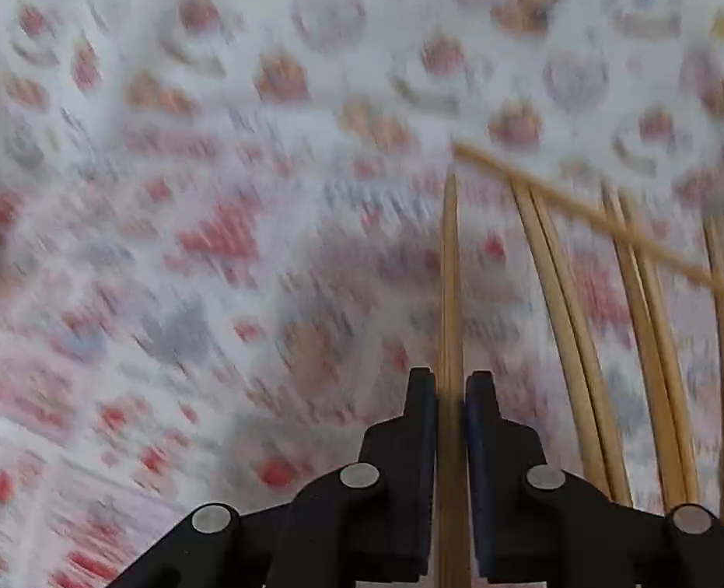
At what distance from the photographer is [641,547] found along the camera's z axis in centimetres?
6.0

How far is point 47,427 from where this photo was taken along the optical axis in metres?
0.150

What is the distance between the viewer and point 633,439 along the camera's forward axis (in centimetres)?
15.7

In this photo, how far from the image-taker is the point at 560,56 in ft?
0.672

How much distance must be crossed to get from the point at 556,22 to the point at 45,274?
0.283m

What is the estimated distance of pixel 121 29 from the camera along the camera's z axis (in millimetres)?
213

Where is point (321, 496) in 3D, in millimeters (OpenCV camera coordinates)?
(-8, 35, 78)

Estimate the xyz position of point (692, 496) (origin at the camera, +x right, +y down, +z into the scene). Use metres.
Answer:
(0.121, 0.081, 0.138)

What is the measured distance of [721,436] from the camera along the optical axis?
15.4 centimetres

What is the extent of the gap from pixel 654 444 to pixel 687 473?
1.9cm

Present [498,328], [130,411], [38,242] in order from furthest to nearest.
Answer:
[38,242] → [498,328] → [130,411]

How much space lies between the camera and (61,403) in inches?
6.17

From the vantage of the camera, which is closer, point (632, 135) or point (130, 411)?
point (130, 411)

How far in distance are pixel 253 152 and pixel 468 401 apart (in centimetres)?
20.4

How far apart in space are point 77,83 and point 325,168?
17.3 cm

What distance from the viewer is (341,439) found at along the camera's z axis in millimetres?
158

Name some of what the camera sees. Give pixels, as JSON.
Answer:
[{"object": "wooden chopstick", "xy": [452, 286]}]

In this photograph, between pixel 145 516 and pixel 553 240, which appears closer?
pixel 145 516
